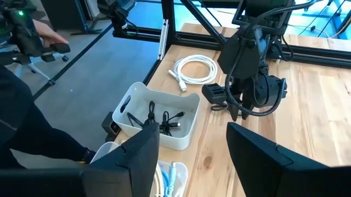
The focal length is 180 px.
Measured along the approach axis, the fingertips are short of the white bin at pixel (158, 117) by 36.5 cm.
Measured against the claw, the white bin at pixel (158, 117) lies left.
